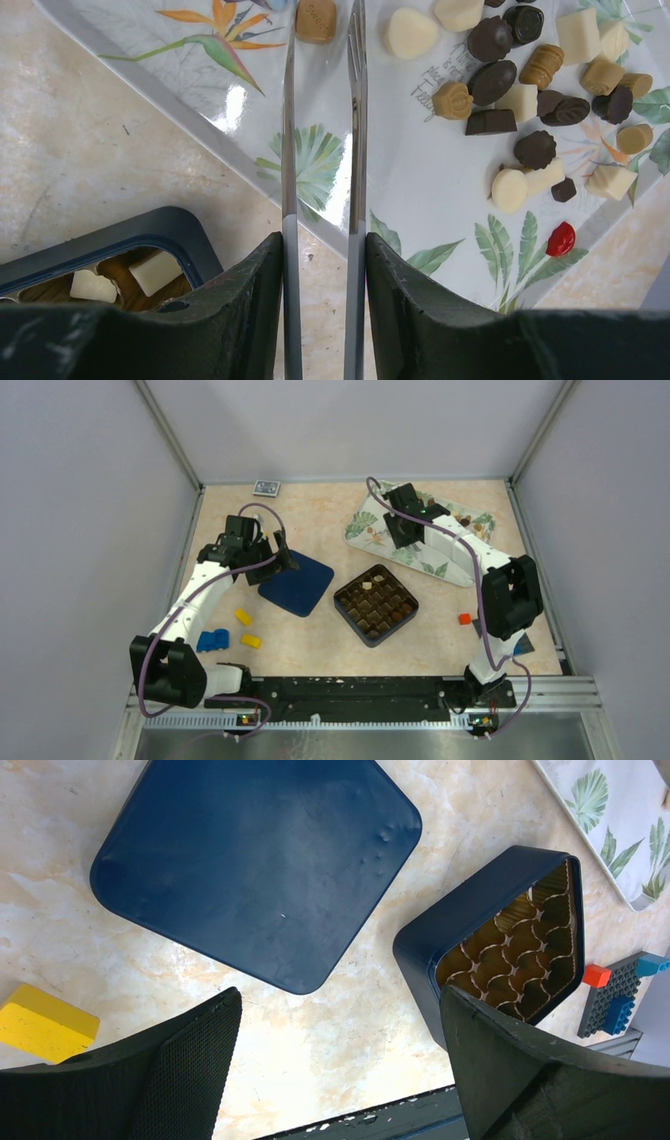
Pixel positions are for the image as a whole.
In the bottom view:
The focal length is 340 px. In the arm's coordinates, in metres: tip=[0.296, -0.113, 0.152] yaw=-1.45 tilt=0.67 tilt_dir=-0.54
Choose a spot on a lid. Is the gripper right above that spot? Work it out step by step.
Lid: pixel (253, 863)
Spot straight below the gripper: (264, 921)
Error right in the image ≈ -0.006 m
Error up in the image ≈ 0.043 m
Image right, in the arm's axes = (cos(yaw), sin(yaw)) = (cos(-1.45), sin(-1.45)) = (0.121, -0.993)
Image up, in the arm's axes = (-sin(yaw), cos(yaw)) = (0.993, 0.121)
Move = error right × image right + error up × image up = -0.006 × (0.121, -0.993) + 0.043 × (0.993, 0.121) = (0.042, 0.011) m
Goal = tip + move = (0.296, -0.113) + (0.042, 0.011) = (0.338, -0.102) m
Length of the move = √(0.042² + 0.011²) = 0.043 m
Lined up (within 0.02 m)? 0.043 ≥ 0.02, so no
